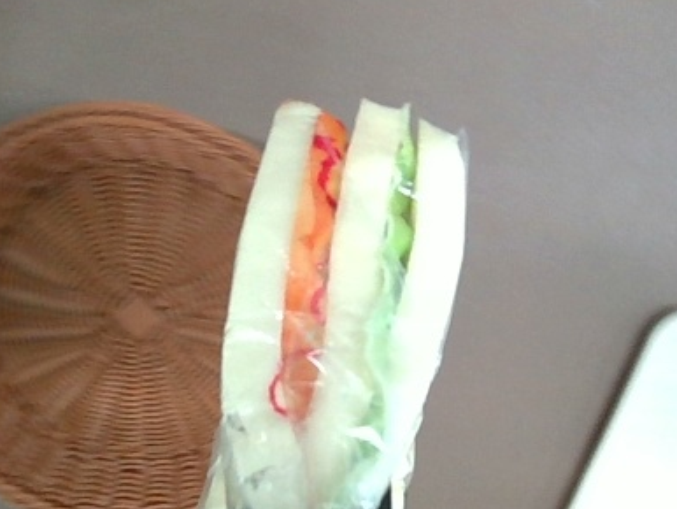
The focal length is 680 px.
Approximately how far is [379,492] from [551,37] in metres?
0.43

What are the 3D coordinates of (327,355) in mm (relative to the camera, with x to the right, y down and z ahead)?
(-2, 18, 124)

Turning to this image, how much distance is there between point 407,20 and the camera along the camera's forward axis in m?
0.47

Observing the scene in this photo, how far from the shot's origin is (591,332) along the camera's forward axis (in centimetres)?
51.1

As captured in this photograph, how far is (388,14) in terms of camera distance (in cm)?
47.0

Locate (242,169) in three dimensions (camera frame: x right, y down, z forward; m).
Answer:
(-0.059, -0.053, 0.433)

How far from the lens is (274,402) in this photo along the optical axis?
12.1 centimetres

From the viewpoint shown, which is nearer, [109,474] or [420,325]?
[420,325]

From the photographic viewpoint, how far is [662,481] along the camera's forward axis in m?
0.53

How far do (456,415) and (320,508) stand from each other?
42.8 cm

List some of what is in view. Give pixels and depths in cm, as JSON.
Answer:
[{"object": "sandwich", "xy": [339, 350], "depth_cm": 12.5}, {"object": "basket", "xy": [58, 315], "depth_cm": 49.0}]

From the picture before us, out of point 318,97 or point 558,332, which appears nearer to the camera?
point 318,97

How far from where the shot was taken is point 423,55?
1.559ft

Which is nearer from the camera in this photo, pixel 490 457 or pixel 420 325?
pixel 420 325

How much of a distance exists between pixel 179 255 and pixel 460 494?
286mm

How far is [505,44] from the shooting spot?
474 mm

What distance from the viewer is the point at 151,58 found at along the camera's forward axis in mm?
473

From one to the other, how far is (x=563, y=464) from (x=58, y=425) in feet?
1.27
